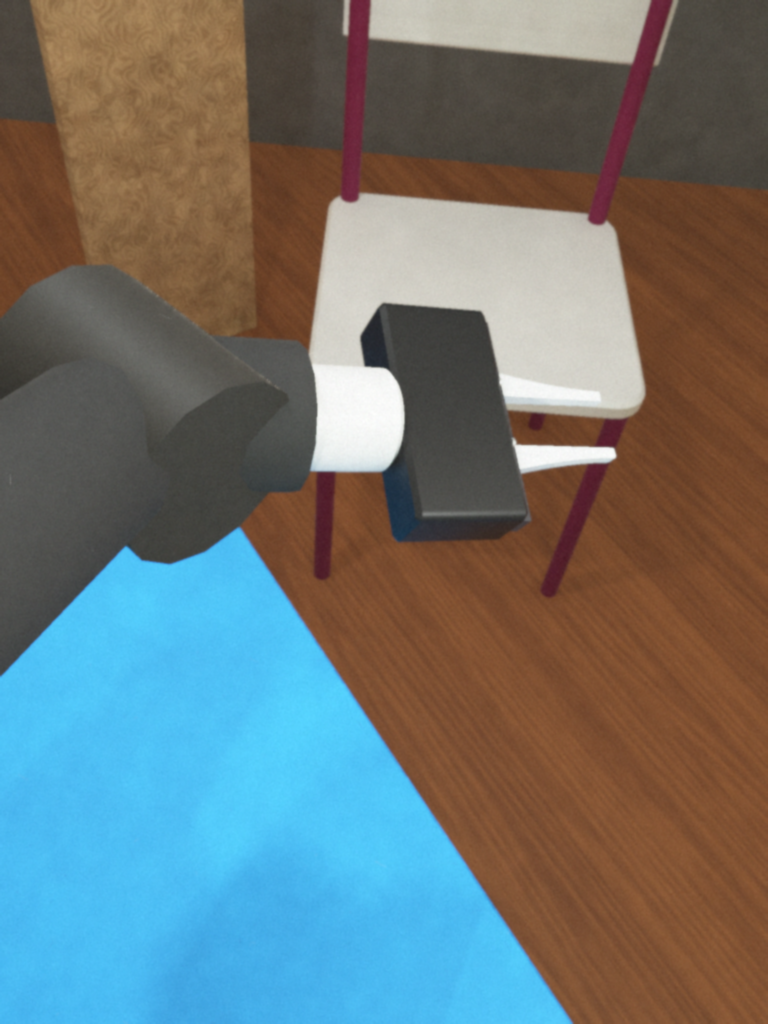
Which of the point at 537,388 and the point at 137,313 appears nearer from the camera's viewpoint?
the point at 137,313

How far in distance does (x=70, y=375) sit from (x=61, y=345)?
29mm

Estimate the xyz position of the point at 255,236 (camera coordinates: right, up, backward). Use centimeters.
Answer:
(-28.9, 61.9, -208.2)

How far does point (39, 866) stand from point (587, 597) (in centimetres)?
111.6

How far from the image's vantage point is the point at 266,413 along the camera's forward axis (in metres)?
0.388

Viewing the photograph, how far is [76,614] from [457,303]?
76.0 centimetres

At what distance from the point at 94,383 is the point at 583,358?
969 millimetres

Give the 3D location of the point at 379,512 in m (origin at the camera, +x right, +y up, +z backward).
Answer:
(-0.008, -0.001, -1.626)

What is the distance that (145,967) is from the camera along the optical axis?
0.555 m

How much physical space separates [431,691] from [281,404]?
1.083 meters

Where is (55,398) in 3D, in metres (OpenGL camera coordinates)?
(-0.117, 0.041, -0.331)

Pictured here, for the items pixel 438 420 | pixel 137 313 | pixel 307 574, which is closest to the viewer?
pixel 137 313

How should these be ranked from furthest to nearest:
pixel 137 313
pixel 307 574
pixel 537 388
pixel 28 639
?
pixel 307 574
pixel 537 388
pixel 137 313
pixel 28 639

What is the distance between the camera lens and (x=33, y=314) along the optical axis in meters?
0.379

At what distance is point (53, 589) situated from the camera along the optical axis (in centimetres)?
29.2

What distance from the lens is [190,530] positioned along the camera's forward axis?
0.398m

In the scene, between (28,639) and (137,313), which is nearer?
(28,639)

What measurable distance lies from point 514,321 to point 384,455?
34.65 inches

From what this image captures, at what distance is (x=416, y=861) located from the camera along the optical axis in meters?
0.605

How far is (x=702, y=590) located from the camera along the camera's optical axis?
1576 millimetres

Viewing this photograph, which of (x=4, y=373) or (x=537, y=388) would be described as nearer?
(x=4, y=373)

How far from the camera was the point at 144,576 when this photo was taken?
72.4cm

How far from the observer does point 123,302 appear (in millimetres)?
384
